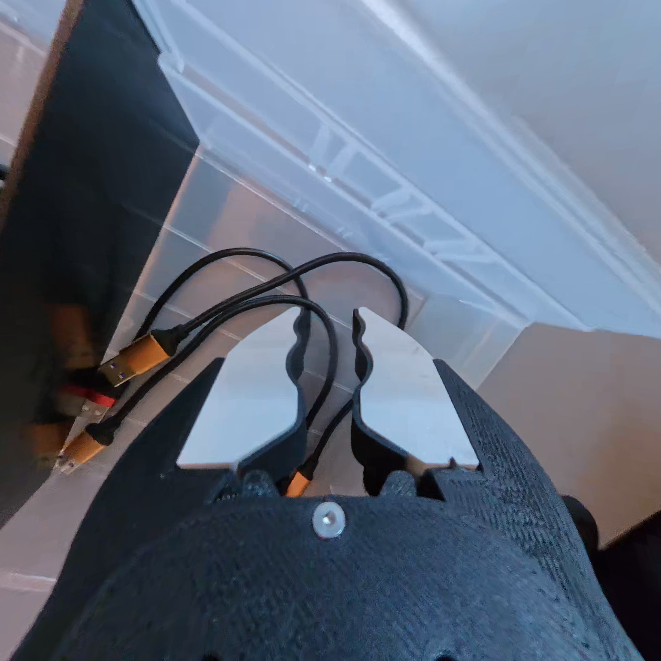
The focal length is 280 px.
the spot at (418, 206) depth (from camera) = 0.072 m
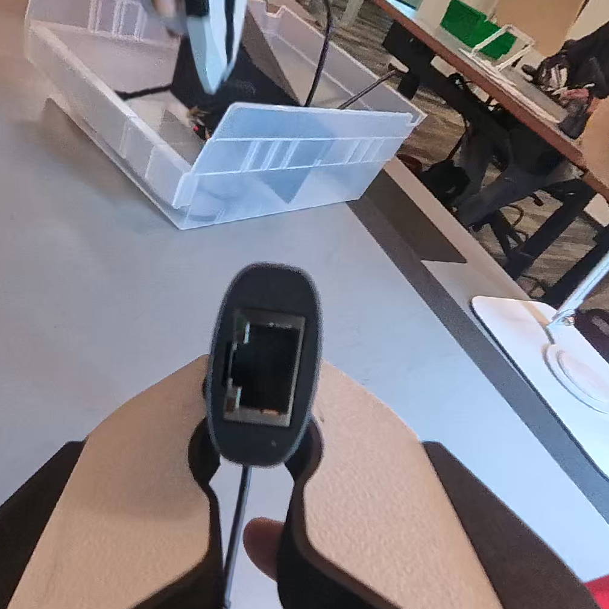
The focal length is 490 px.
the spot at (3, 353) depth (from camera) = 0.226 m
